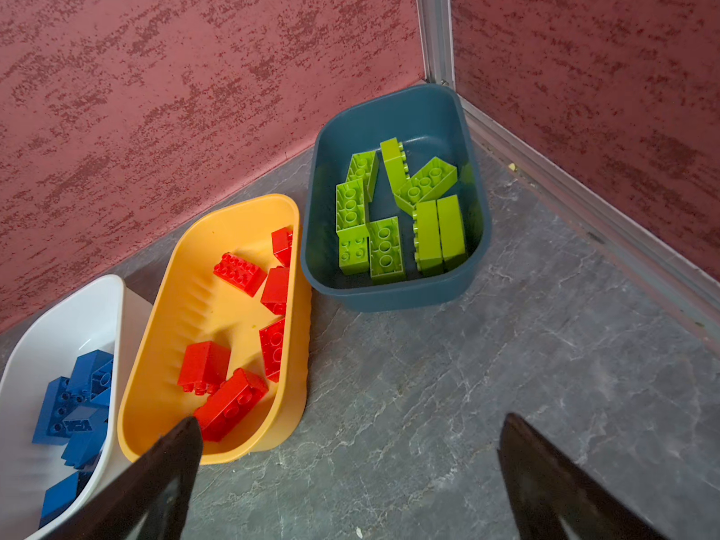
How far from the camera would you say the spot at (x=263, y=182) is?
about 46.6cm
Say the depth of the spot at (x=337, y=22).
about 40.2cm
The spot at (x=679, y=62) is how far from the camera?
about 22.3cm
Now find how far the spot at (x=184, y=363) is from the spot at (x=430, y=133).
about 37.3cm
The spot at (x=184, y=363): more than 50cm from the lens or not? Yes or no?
no
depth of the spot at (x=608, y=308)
about 24.6cm
